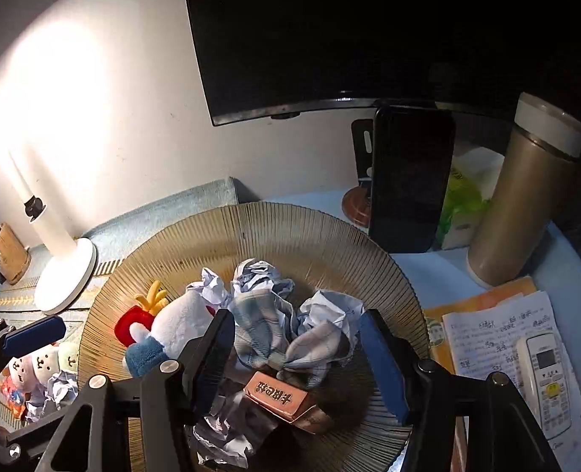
Question: Which is nearest the camera out of the surface at [105, 86] and the surface at [306, 107]?
Answer: the surface at [306, 107]

Question: Please determine whether the surface at [464, 372] is closer to the camera than the surface at [459, 117].
Answer: yes

Question: Need depth of the surface at [103, 90] from the camera. Answer in inches.
Answer: 9.5 in

Question: I need to know: is the surface at [247, 102] over 10 in from the camera?
Answer: no

Question: From where this photo was taken, how far away is the surface at [317, 354] (inches)?
Answer: 5.9 in

Question: What is the direct line distance between the surface at [306, 107] and the surface at [105, 86] (inches)?
Answer: 11.0 in

